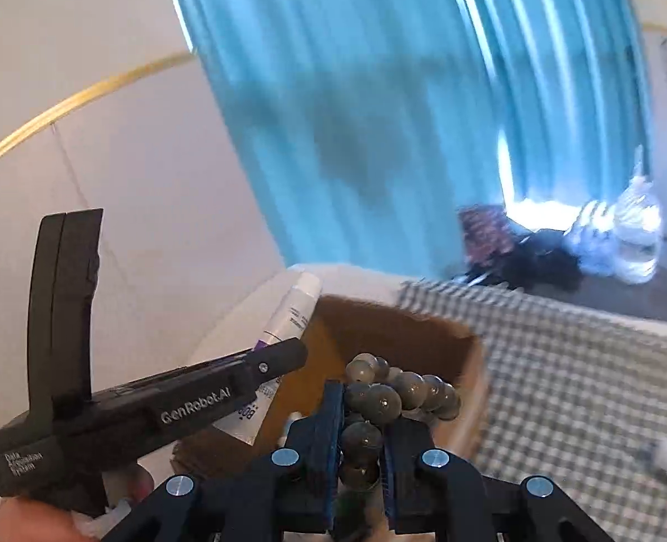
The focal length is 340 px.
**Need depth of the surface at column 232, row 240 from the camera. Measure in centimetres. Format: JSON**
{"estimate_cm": 72.9}

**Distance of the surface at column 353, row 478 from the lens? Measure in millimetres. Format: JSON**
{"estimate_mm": 88}

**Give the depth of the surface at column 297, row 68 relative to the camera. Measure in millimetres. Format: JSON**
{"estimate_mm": 839}

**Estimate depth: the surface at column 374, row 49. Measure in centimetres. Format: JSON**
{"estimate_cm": 99.7}

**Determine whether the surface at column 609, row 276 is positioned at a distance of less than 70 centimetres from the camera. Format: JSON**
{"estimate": false}

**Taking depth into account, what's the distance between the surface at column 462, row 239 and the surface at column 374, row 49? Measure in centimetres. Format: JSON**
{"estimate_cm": 88.6}

